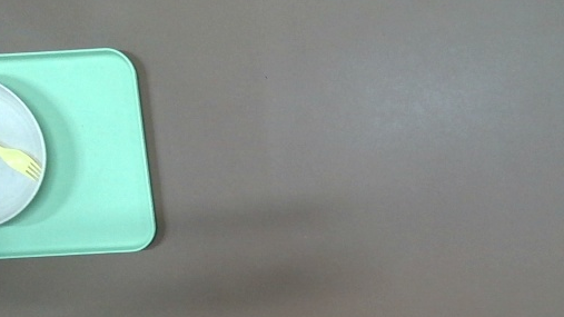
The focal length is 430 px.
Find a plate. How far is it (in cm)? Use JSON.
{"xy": [11, 126], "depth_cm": 56.4}
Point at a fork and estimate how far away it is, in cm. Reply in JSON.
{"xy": [16, 159], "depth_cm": 57.0}
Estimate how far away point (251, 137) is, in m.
0.567
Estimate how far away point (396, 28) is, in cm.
54.1
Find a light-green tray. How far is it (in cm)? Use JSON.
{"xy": [92, 204], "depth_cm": 58.2}
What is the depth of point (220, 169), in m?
0.575
